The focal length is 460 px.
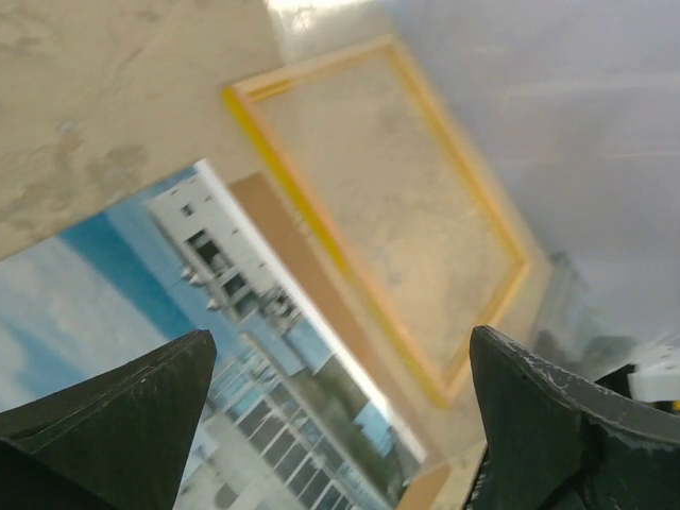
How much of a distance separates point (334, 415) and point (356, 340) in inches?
3.39

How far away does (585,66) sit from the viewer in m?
0.658

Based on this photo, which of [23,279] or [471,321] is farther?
[471,321]

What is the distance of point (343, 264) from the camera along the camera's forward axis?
527mm

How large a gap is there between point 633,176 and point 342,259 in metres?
0.521

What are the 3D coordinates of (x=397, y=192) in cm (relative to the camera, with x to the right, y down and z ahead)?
(8.0, -8.5, 62.6)

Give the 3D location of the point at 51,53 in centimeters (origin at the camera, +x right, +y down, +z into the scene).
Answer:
(-24.6, -17.2, 40.2)

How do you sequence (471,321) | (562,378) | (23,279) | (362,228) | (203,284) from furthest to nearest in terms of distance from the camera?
1. (471,321)
2. (362,228)
3. (203,284)
4. (23,279)
5. (562,378)

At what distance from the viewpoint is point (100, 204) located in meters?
0.387

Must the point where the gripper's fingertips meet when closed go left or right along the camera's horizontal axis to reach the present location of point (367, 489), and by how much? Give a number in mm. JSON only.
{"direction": "right", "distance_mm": 26}

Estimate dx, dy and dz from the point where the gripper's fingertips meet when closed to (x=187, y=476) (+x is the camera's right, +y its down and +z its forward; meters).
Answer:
(-0.119, 0.146, 0.210)

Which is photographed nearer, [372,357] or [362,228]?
[372,357]

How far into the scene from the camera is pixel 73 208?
0.374 meters

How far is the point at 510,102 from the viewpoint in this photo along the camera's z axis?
2.453 feet

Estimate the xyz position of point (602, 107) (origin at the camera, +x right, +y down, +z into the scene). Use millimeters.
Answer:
(404, -226, 676)

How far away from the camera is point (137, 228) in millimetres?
396

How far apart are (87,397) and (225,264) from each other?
35.0cm

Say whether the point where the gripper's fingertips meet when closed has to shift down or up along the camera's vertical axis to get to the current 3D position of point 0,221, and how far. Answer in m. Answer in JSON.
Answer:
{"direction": "up", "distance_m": 0.051}

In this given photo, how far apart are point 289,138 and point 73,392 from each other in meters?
0.472

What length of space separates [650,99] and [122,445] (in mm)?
782

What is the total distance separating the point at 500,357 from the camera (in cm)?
11.3

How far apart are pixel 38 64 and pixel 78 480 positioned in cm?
42.5

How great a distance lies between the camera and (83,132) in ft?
1.304

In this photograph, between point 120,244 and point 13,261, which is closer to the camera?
point 13,261

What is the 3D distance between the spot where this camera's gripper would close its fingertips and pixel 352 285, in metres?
0.376

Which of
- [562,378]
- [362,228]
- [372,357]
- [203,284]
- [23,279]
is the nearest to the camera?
[562,378]

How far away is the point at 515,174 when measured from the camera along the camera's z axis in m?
0.813
